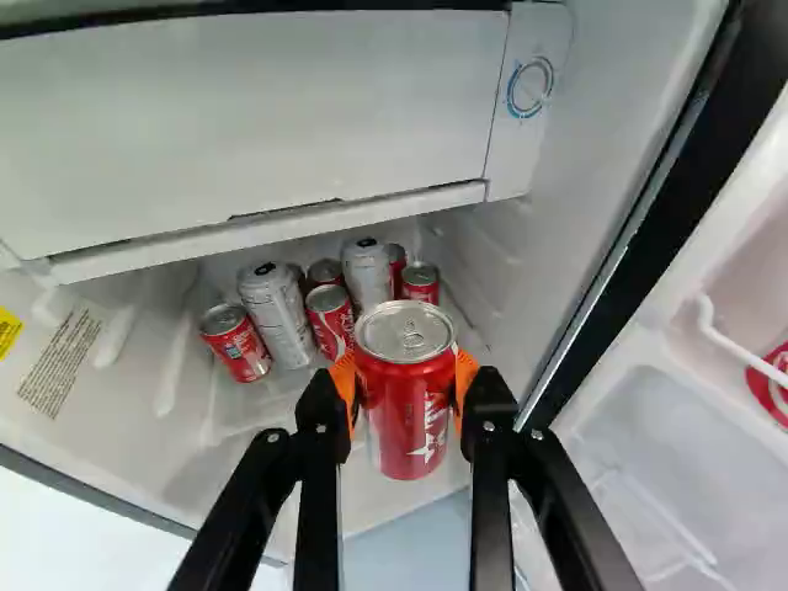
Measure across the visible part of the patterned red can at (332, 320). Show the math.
Actual size ~ 5.4 cm
Edge pixels: (313, 327), (353, 314)
Apparent size = sqrt((353 - 313)**2 + (327 - 314)**2) = 42 px
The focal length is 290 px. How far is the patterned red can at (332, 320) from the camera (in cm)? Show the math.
Depth = focal length * actual size / apparent size = 290 * 5.4 / 42 = 37.3 cm
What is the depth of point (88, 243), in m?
0.19
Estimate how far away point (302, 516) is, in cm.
9.3
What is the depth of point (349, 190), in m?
0.23
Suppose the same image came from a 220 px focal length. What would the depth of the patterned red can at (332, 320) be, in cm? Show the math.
Depth = focal length * actual size / apparent size = 220 * 5.4 / 42 = 28.3 cm
